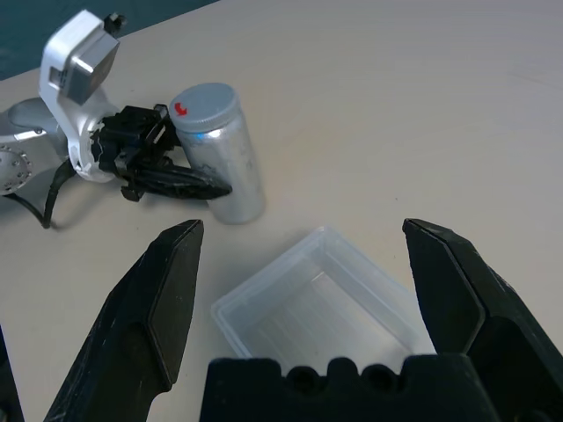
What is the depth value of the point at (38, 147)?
30.5 cm

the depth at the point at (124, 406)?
7.4 cm

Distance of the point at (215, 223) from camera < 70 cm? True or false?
true

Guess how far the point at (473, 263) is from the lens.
9.1 cm

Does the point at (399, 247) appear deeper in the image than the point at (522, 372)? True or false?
true

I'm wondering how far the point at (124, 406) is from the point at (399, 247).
26.1 cm

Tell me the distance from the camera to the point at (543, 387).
6.6 cm

